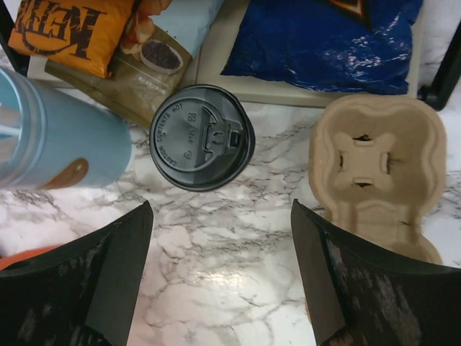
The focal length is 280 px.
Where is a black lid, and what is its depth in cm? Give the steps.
Pixel: (202, 140)
Endpoints: (176, 93), (224, 184)
Size in pixels = √((224 - 176)² + (184 - 93)²) = 103 px
Physical size ≈ 8.4 cm
Distance from the camera = focal length · physical size / size in pixels = 280 · 8.4 / 103 = 22.8 cm
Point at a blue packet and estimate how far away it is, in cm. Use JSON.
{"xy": [346, 46], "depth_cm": 23.2}
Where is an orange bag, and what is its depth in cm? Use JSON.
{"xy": [75, 32], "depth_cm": 29.5}
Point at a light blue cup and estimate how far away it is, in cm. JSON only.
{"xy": [69, 143], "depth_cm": 26.2}
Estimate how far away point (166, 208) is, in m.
0.354
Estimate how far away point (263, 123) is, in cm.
33.5
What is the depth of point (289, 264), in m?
0.324
